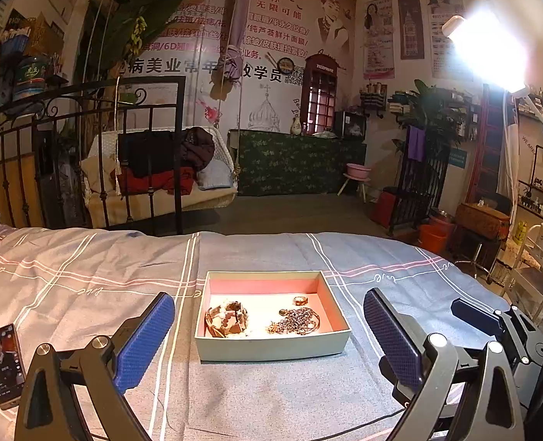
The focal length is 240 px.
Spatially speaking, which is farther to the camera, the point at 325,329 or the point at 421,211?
the point at 421,211

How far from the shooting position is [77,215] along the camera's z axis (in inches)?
60.50

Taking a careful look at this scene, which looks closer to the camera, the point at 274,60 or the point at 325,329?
the point at 325,329

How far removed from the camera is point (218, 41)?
7.209 ft

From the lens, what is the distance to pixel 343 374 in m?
0.254

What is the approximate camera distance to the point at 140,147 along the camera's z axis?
4.833 feet

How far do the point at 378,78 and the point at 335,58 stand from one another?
0.730 meters

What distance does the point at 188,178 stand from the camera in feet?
5.178

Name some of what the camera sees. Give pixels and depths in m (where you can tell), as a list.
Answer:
- bracelet (227, 319)
- phone (5, 364)
- black iron bed rail (75, 149)
- dark beaded necklace (297, 320)
- small ring (300, 300)
- pale green open box (269, 345): 0.264 m

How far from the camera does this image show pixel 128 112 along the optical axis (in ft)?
6.820

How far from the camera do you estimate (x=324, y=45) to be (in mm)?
2779

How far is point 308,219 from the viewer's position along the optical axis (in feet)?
7.223

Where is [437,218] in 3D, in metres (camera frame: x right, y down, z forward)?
(1.732, -0.028, 2.042)

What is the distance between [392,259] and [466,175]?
2.425 metres

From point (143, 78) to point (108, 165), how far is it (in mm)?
987

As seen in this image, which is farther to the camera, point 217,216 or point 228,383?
point 217,216

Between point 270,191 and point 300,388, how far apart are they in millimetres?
2595

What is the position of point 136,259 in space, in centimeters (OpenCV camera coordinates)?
(-30.8, 8.8, 47.3)
